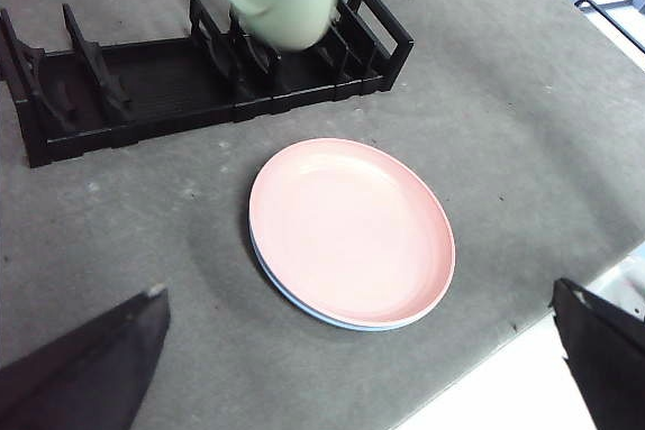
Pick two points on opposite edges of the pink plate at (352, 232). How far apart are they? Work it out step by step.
Actual size ≈ 20.1 cm
Edges: (260, 172), (443, 294)
Size in pixels = √((443 - 260)² + (294 - 172)²) = 220 px
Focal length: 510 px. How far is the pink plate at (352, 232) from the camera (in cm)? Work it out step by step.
Depth = focal length × actual size / size in pixels = 510 × 20.1 / 220 = 46.6 cm
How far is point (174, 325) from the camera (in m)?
0.39
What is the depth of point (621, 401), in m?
0.09
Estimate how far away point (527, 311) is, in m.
0.52
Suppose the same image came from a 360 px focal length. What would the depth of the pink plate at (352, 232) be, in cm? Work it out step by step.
Depth = focal length × actual size / size in pixels = 360 × 20.1 / 220 = 32.9 cm
